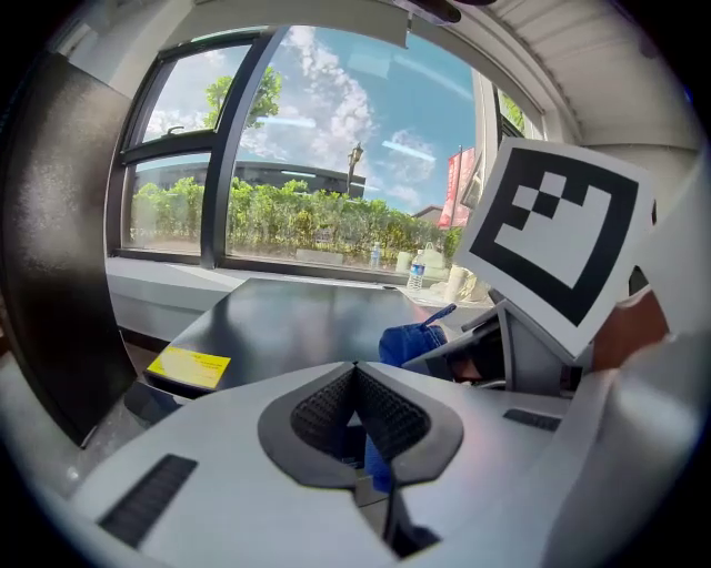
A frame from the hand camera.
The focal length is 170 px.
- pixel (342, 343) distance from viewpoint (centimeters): 21.6
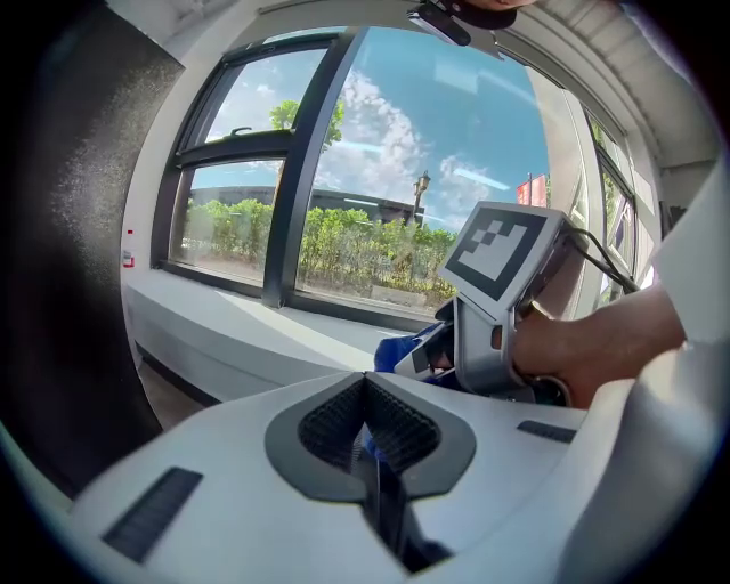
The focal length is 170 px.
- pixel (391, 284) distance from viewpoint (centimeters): 71.2
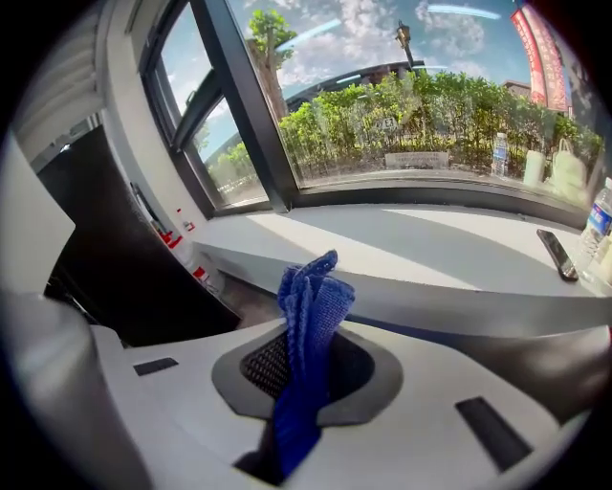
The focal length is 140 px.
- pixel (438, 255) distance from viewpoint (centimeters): 23.0
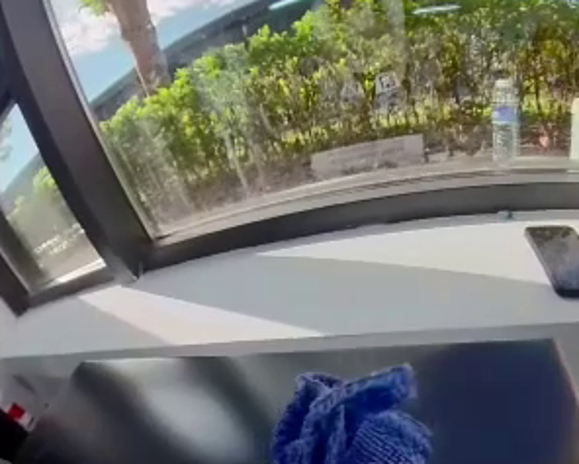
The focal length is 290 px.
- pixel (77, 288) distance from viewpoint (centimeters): 92.5
